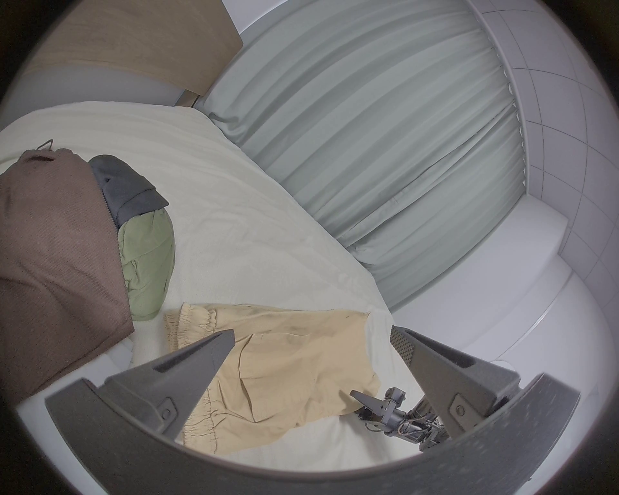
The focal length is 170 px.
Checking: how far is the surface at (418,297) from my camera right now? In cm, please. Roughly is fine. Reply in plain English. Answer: Its depth is about 182 cm.
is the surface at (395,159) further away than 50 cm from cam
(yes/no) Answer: Yes.
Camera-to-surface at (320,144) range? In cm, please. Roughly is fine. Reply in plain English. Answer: Its depth is about 94 cm.
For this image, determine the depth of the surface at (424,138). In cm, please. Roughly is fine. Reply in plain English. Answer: The camera is 92 cm from the surface at (424,138).
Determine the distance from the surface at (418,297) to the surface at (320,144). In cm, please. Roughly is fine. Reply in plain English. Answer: Estimated: 202 cm.
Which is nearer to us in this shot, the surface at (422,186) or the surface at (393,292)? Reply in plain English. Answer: The surface at (422,186), I think.
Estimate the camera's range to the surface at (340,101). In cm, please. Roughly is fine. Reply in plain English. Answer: Roughly 77 cm from the viewpoint.
